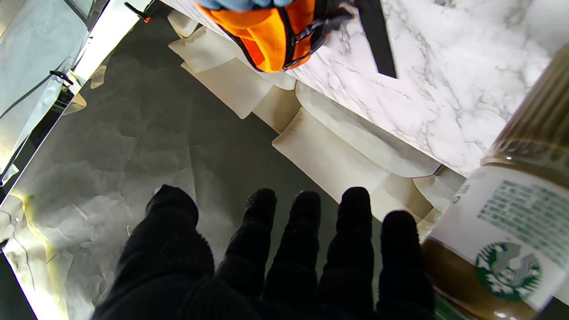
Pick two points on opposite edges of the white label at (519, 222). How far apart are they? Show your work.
Physical size ~ 4.8 cm
Endpoints: (480, 281), (548, 181)
Apparent size = sqrt((548 - 480)**2 + (281 - 181)**2) = 121 px
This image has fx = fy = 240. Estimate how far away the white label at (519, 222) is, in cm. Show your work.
Depth = focal length * physical size / apparent size = 240 * 4.8 / 121 = 9.5 cm
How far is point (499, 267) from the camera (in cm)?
9.3
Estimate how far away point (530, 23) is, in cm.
12.9
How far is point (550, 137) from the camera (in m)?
0.101
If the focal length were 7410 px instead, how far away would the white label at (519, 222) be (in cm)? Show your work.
Depth = focal length * physical size / apparent size = 7410 * 4.8 / 121 = 294.0 cm
